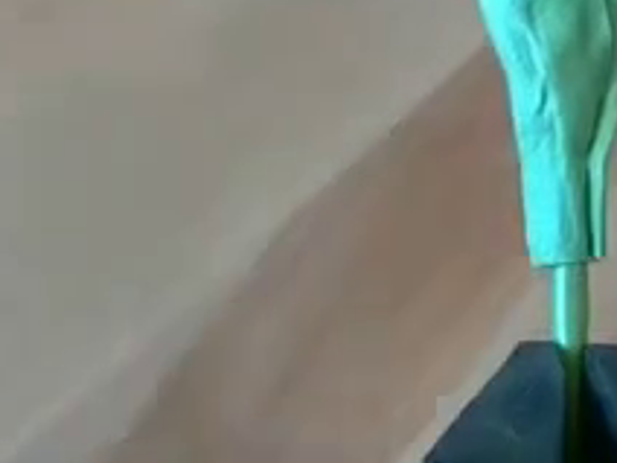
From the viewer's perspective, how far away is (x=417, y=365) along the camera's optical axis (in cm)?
17.0

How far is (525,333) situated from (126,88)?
8.6cm

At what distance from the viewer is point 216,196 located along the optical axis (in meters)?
0.168

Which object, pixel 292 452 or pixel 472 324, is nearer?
pixel 292 452

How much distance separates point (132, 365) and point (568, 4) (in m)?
0.091

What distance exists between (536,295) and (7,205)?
0.097 meters

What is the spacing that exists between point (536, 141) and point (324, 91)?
0.092m

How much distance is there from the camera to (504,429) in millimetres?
80

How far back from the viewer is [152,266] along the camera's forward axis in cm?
16.0

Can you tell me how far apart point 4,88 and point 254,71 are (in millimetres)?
43

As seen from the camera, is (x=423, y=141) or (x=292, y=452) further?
(x=423, y=141)

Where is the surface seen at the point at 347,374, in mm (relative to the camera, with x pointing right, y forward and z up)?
(7, 165, -25)

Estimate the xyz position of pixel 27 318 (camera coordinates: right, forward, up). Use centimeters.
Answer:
(-4.1, 15.0, -1.3)

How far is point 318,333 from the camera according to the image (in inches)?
6.53

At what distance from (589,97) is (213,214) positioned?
0.085 m

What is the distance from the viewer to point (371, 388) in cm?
16.6

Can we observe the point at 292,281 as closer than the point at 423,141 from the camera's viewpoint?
Yes

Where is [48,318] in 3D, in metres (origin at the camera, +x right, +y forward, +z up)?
(-0.038, 0.151, -0.013)

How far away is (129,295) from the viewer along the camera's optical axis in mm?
157

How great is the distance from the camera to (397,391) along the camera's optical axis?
0.548 feet

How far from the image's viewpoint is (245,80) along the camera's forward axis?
0.586 ft
